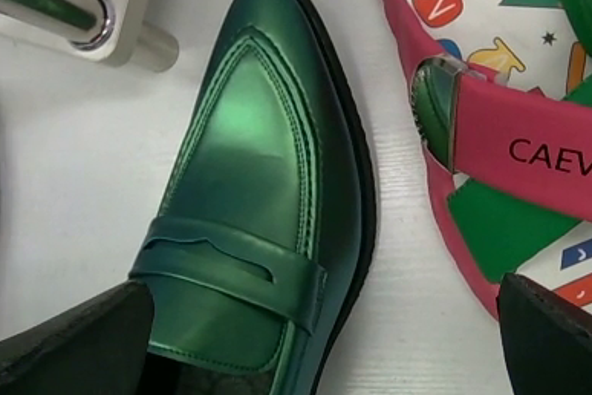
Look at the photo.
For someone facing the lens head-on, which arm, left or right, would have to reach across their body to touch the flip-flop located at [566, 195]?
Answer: right
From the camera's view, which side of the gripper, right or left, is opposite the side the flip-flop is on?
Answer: left
